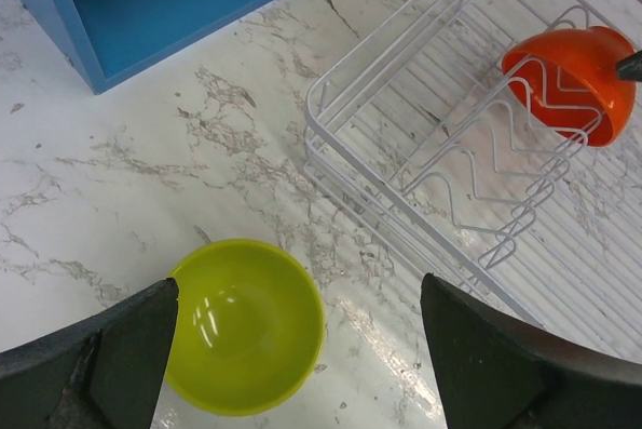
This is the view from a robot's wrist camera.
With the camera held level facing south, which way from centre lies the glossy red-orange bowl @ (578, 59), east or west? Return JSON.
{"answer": "west"}
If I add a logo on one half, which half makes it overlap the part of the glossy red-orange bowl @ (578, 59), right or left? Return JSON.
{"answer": "right"}
